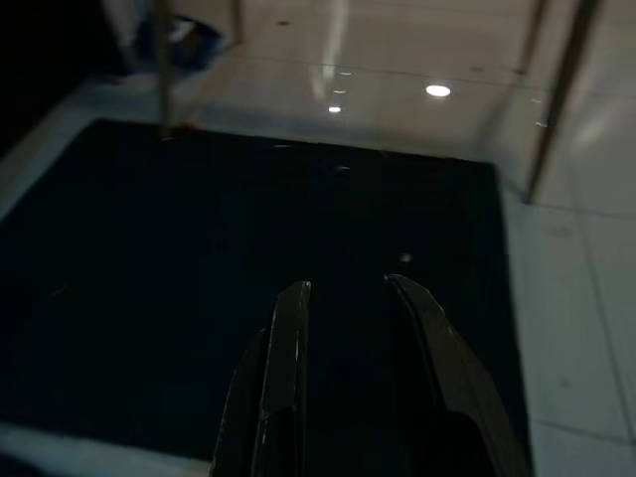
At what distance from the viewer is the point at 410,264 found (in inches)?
37.83

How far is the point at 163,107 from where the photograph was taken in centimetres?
118.5

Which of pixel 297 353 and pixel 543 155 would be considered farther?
pixel 543 155

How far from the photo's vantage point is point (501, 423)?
0.064m

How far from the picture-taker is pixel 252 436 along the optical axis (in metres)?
0.063

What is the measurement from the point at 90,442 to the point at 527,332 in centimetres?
91.1

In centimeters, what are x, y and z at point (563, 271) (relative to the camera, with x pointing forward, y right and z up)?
(96.1, 58.3, -9.1)

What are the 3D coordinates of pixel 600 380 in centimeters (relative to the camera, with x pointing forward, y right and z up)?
(82.0, 57.1, -29.8)

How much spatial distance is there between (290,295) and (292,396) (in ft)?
0.105

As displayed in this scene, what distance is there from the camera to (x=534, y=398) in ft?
2.630

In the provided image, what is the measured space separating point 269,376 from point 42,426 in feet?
3.133

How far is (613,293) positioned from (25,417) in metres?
1.283

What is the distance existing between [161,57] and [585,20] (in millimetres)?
982

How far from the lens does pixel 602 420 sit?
77.9cm

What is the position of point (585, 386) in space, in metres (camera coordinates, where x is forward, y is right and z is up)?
(0.814, 0.538, -0.308)

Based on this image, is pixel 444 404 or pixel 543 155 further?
pixel 543 155

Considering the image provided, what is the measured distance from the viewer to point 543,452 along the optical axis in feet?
2.472

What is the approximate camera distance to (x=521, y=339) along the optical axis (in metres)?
0.865

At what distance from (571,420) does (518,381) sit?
0.113 meters

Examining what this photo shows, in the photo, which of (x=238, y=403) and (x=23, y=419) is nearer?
(x=238, y=403)

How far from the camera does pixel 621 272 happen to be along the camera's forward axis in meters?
0.964
